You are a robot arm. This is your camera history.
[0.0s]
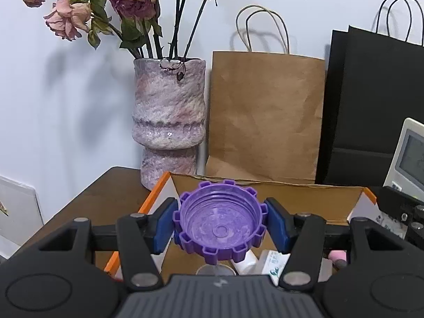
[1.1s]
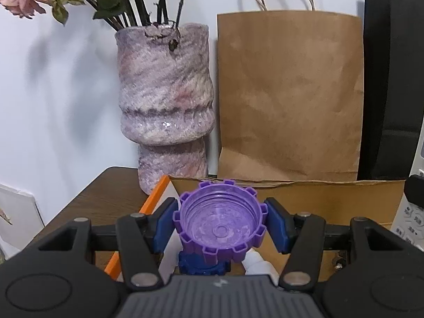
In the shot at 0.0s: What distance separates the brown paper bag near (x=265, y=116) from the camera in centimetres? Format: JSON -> {"result_cm": 44.3}
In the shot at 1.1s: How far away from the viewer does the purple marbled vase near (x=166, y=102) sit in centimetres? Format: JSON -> {"result_cm": 29.5}
